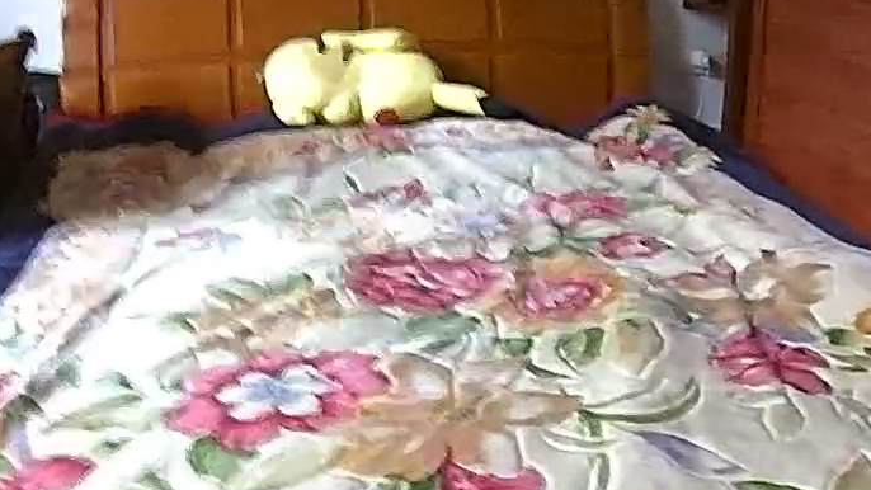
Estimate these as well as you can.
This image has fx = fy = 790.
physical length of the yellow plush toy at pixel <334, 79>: 1.2 feet.
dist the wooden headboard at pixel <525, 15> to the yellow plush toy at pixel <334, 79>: 1.7 feet.
